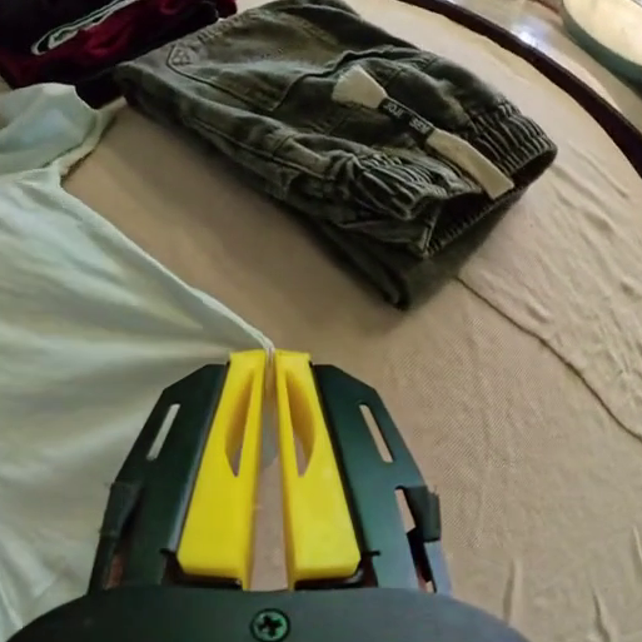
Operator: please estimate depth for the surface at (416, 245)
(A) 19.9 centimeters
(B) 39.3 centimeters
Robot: A
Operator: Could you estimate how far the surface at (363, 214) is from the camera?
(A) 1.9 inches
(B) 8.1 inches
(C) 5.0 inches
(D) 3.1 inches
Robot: B
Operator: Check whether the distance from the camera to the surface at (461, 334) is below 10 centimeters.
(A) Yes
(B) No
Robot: B
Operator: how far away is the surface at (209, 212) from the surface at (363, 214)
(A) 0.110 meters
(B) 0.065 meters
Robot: A
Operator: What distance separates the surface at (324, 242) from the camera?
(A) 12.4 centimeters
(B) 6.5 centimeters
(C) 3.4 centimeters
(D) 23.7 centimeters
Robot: D
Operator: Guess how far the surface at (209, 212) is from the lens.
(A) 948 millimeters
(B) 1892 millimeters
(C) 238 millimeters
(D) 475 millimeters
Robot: C
